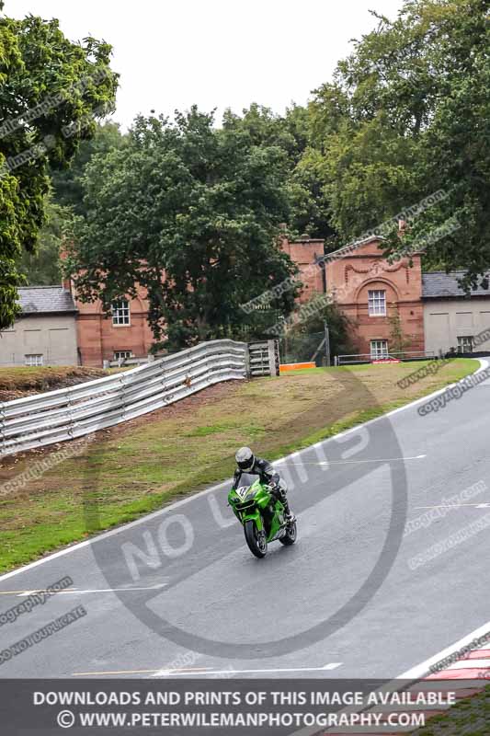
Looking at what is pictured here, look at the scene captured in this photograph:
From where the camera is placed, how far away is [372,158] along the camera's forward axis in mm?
59438

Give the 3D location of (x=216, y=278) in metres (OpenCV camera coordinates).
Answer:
(-1.03, -3.25, 38.69)

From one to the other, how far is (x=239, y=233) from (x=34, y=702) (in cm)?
2854

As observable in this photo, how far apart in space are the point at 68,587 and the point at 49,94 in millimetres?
14063

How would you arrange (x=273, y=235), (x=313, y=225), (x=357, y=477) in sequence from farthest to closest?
(x=313, y=225) → (x=273, y=235) → (x=357, y=477)

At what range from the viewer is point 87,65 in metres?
25.6

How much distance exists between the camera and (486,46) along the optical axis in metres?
36.8

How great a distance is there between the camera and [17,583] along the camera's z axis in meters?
13.9

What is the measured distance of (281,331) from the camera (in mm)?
48688

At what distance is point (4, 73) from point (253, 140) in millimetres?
18317

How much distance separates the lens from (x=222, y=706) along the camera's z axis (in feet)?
27.5

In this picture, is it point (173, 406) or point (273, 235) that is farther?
point (273, 235)

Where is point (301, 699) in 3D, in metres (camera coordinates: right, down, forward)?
(0.45, 2.59, 8.34)

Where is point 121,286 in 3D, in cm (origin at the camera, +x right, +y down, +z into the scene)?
(-457, -301, 3950)

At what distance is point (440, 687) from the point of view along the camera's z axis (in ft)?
27.0

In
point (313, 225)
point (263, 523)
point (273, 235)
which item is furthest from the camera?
point (313, 225)

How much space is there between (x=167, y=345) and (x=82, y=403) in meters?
13.9

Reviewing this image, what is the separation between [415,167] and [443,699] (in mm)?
32723

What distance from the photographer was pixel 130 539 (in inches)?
628

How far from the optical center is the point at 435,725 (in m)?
7.06

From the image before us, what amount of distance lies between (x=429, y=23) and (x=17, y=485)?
46.1 m

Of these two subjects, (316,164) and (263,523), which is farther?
(316,164)

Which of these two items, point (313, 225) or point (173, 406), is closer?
point (173, 406)
